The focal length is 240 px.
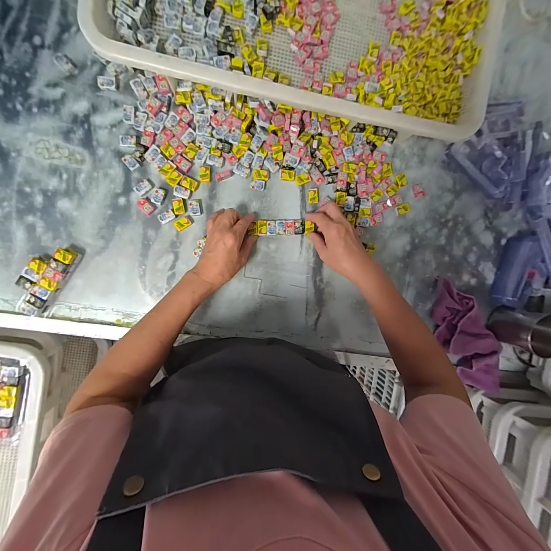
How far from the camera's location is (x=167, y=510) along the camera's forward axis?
0.177m

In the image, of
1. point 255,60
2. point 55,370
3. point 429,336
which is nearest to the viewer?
point 429,336

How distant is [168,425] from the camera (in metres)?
0.230

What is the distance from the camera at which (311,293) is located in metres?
0.456

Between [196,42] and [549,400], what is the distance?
916mm

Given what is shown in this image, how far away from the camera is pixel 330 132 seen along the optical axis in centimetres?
42.4

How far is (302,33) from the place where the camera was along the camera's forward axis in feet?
1.299

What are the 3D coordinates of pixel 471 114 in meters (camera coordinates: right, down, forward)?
(0.344, -0.282, 0.419)

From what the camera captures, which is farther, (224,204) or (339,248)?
(224,204)

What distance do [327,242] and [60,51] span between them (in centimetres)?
52.6

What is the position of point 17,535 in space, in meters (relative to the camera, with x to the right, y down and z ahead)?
(-0.189, 0.190, 0.175)

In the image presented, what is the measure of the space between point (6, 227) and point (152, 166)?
0.260 metres

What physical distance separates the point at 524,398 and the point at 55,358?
37.94 inches

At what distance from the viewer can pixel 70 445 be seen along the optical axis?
0.768ft

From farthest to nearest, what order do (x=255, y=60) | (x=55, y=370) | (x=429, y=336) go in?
(x=55, y=370)
(x=255, y=60)
(x=429, y=336)

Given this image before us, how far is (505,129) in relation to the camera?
48.4cm

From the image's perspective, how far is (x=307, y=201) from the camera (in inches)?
17.56

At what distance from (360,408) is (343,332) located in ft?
0.722

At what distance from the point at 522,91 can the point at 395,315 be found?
1.888 feet

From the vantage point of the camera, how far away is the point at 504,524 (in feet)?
0.626

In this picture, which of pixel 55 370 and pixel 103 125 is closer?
pixel 103 125

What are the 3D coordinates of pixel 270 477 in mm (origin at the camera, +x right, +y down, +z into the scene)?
(-4, 164, 194)

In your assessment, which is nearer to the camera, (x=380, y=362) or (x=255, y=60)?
(x=255, y=60)
